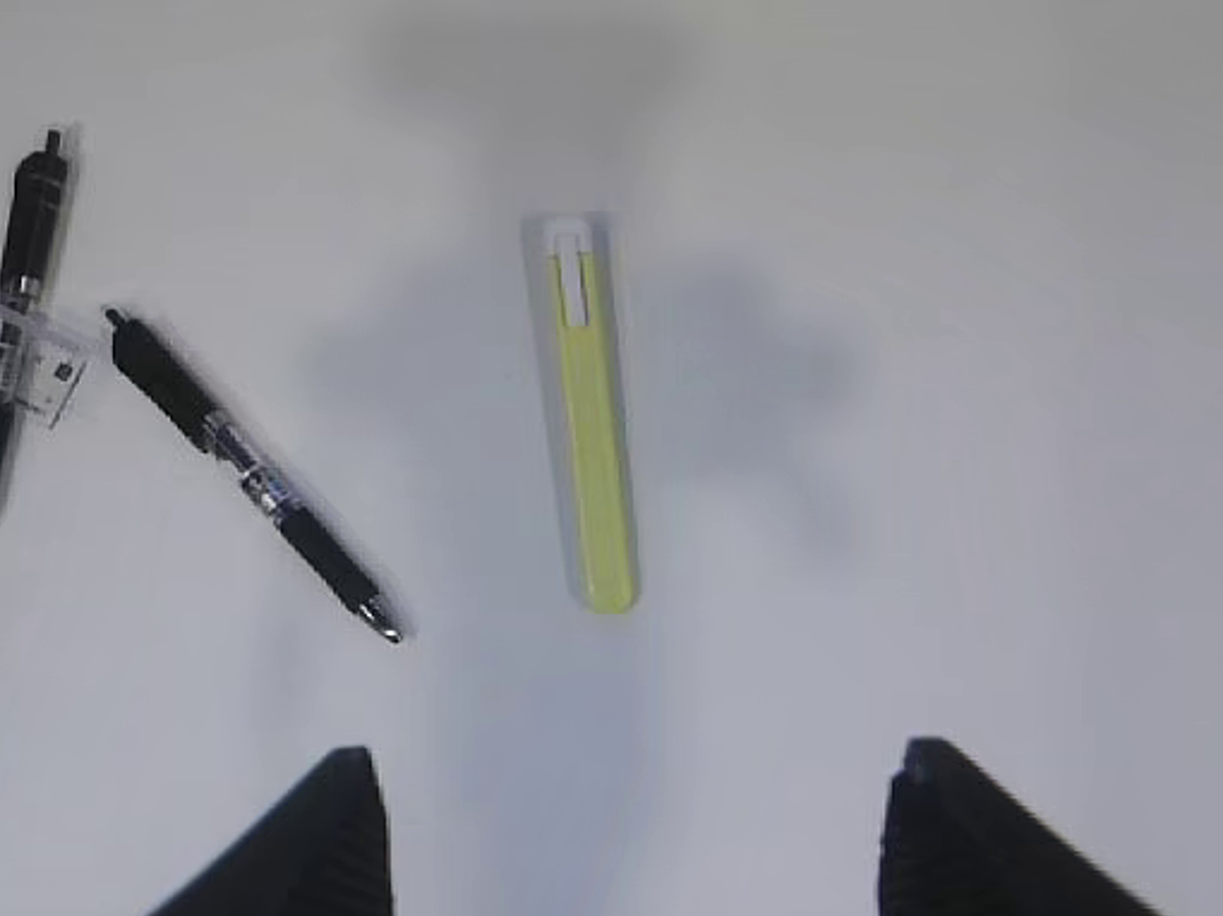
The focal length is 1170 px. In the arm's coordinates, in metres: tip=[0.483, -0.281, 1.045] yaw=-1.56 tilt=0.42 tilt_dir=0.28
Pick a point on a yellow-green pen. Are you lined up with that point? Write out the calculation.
Yellow-green pen: at (588, 372)
Spot straight below the gripper: (705, 589)
Error right in the picture ≈ -0.037 m
Error up in the picture ≈ 0.069 m
Picture right, in the arm's axes = (cos(yaw), sin(yaw)) = (cos(-1.56), sin(-1.56)) = (0.011, -1.000)
Picture up, in the arm's axes = (-sin(yaw), cos(yaw)) = (1.000, 0.011)
Move = error right * picture right + error up * picture up = -0.037 * (0.011, -1.000) + 0.069 * (1.000, 0.011) = (0.069, 0.038) m
Target = tip + move = (0.483, -0.281) + (0.069, 0.038) = (0.552, -0.243) m
Distance to move = sqrt(0.069^2 + 0.038^2) = 0.079 m
Lined up (within 0.02 m)? 0.079 >= 0.02, so no
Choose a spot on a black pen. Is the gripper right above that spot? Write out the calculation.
Black pen: at (140, 353)
Spot straight below the gripper: (705, 589)
Error right in the picture ≈ -0.186 m
Error up in the picture ≈ 0.078 m
Picture right, in the arm's axes = (cos(yaw), sin(yaw)) = (cos(-1.56), sin(-1.56)) = (0.011, -1.000)
Picture up, in the arm's axes = (-sin(yaw), cos(yaw)) = (1.000, 0.011)
Move = error right * picture right + error up * picture up = -0.186 * (0.011, -1.000) + 0.078 * (1.000, 0.011) = (0.076, 0.187) m
Target = tip + move = (0.483, -0.281) + (0.076, 0.187) = (0.559, -0.094) m
Distance to move = sqrt(0.076^2 + 0.187^2) = 0.202 m
Lined up (within 0.02 m)? 0.202 >= 0.02, so no
